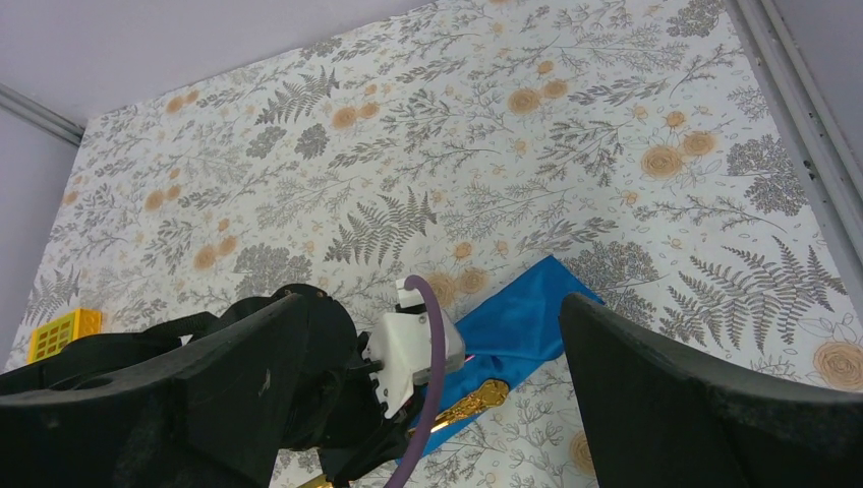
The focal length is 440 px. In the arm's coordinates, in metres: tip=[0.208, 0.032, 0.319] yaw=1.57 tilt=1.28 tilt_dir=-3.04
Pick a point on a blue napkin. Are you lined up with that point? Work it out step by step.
Blue napkin: pixel (511, 329)
Spot straight below the gripper: (544, 385)
Offset right in the picture: about -0.025 m
Offset up in the picture: about 0.052 m
Picture right, in the arm's axes = (cos(yaw), sin(yaw)) = (cos(1.57), sin(1.57)) = (0.001, 1.000)
Picture up, in the arm's axes = (-sin(yaw), cos(yaw)) = (-1.000, 0.001)
Move = offset right * picture right + offset up * picture up = -0.025 * (0.001, 1.000) + 0.052 * (-1.000, 0.001) = (-0.052, -0.025) m
Target = tip + move = (0.208, 0.032) + (-0.052, -0.025) = (0.156, 0.007) m
Distance to move = sqrt((-0.052)^2 + (-0.025)^2) = 0.058 m
Lined up (within 0.02 m)? 0.058 >= 0.02, so no
